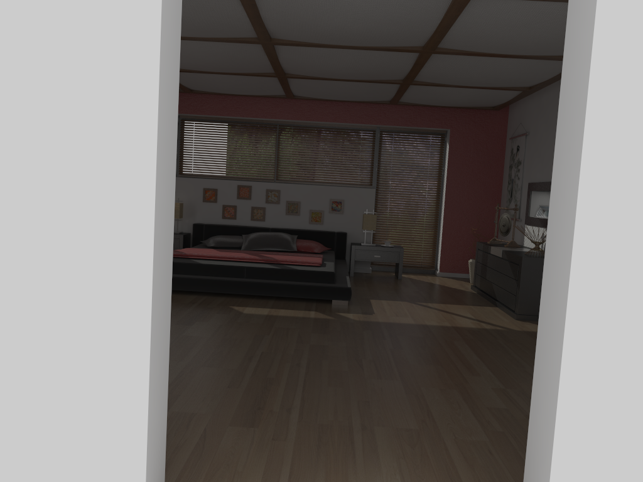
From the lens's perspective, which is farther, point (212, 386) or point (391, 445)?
point (212, 386)

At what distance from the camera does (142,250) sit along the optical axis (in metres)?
1.61

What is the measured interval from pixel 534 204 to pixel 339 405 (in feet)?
15.5

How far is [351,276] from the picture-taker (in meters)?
7.51

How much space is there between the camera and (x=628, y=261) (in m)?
1.59

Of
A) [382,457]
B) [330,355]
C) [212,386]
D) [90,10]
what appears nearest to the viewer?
[90,10]

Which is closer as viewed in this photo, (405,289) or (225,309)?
(225,309)

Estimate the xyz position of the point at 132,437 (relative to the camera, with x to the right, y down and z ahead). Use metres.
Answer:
(-0.56, 0.59, 1.66)

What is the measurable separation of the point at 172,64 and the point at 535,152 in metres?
5.84

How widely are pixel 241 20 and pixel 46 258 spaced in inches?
122

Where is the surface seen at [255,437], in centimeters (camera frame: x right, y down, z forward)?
(-29, 87, 247)

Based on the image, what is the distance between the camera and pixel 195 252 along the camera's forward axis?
6.13 metres

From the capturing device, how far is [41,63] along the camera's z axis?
1.57 metres

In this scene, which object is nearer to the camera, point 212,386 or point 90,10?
point 90,10

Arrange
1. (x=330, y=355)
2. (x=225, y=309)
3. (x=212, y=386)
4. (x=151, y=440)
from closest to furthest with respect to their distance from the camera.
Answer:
(x=151, y=440)
(x=212, y=386)
(x=330, y=355)
(x=225, y=309)

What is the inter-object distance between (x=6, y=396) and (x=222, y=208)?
6.33 m

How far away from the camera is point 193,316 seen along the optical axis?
468 centimetres

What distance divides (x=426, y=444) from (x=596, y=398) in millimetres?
1045

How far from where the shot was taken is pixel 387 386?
10.6 feet

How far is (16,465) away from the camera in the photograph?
1.68 metres

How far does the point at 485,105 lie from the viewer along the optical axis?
7338mm

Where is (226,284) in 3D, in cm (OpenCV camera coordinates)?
(-94, 43, 552)

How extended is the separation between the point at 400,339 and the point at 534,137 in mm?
3710
